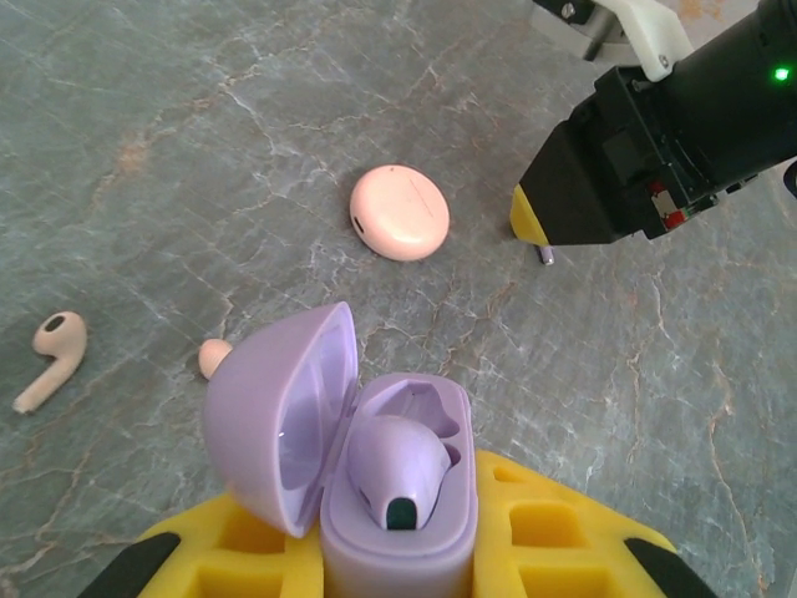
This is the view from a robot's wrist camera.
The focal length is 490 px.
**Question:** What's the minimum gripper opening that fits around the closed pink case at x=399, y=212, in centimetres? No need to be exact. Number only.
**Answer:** 5

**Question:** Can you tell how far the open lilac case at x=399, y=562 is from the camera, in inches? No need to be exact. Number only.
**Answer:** 2

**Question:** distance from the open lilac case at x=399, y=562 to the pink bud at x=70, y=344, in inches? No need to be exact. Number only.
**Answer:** 6

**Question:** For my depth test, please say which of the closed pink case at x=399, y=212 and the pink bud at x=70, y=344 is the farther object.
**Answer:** closed pink case

